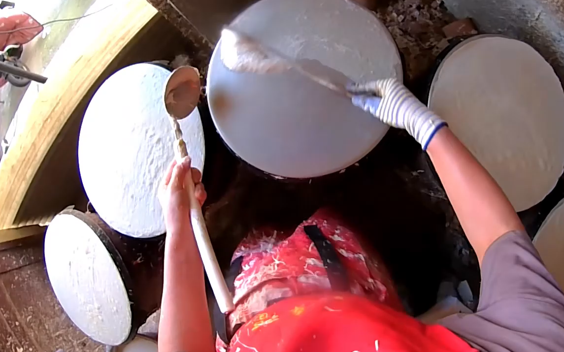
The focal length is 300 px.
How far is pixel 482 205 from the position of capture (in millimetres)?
324

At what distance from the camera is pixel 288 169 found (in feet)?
1.79

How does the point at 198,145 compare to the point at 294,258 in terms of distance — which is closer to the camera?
the point at 294,258

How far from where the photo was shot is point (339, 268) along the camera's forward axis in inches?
17.96

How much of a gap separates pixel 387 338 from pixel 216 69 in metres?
0.53

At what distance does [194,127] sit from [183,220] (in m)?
0.24

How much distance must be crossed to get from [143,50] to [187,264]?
1.03m

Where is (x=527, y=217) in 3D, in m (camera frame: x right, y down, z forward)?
(0.537, 0.112, 0.507)

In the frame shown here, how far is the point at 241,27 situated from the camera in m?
0.54

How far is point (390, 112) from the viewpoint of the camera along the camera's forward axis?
1.396 feet

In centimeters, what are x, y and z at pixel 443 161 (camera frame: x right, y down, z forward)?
(22.1, -1.6, 37.4)

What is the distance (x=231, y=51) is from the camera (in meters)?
0.54

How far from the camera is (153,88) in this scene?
0.60 metres

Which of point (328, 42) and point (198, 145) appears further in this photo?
point (198, 145)

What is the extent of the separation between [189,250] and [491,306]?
374 mm

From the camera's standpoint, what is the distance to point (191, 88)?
1.805 feet

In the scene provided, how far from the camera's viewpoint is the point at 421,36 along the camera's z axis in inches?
30.92

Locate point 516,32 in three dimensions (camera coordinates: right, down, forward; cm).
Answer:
(63.0, -38.8, 57.0)

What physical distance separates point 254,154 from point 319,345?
1.251 ft

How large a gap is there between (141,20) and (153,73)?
1.799ft
